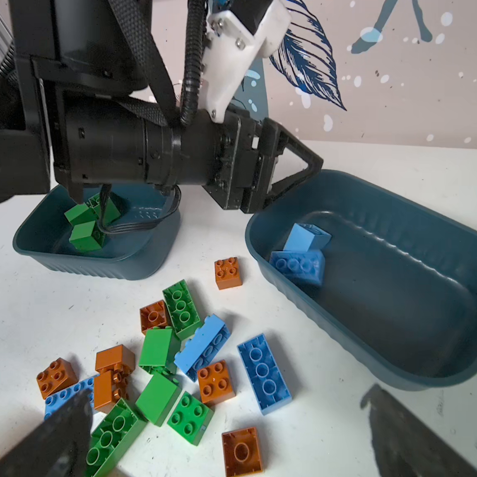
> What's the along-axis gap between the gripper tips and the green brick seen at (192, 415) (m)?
About 0.110 metres.
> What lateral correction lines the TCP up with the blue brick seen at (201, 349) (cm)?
Left: 3.0 centimetres.
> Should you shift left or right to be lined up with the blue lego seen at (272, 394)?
Right.
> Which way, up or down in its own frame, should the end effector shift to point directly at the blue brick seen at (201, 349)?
Down.
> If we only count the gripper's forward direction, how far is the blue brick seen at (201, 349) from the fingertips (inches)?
About 6.1 inches.
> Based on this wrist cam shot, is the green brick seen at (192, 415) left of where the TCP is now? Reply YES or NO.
YES.
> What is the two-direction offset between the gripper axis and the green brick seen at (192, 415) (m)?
Left: 0.035 metres, down: 0.173 metres.
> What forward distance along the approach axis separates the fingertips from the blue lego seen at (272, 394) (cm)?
About 11.4 centimetres.
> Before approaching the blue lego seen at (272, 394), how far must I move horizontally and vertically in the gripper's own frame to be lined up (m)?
Right: 0.041 metres, down: 0.150 metres.
